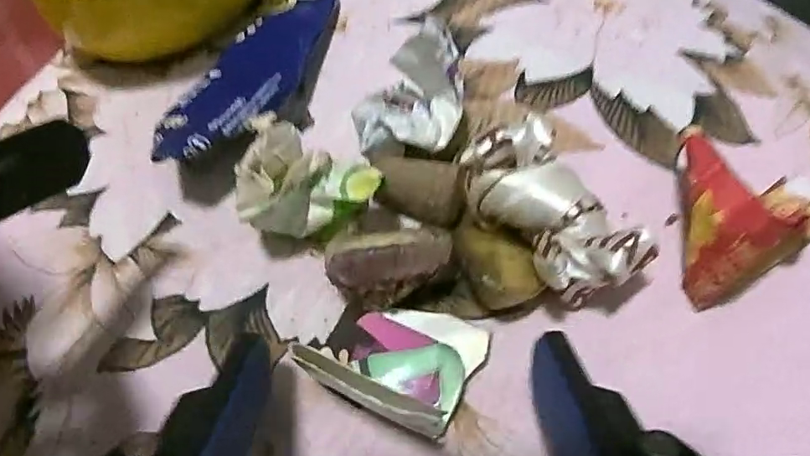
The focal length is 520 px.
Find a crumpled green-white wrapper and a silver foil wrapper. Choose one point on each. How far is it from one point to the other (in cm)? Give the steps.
Crumpled green-white wrapper: pixel (305, 183), depth ~ 14.9 cm
Silver foil wrapper: pixel (418, 95), depth ~ 17.7 cm
Difference across the image ~ 4.8 cm
Depth difference = 17.7 - 14.9 = 2.8 cm
Total distance = sqrt(difference across the image**2 + depth difference**2) = sqrt(4.8**2 + 2.8**2) = 5.6 cm
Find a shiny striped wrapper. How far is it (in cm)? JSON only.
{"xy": [552, 204], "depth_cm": 13.5}
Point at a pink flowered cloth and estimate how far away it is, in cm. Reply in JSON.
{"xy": [782, 354], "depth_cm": 11.2}
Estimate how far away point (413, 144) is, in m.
0.168
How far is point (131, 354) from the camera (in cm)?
13.3
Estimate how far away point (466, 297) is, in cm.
14.6
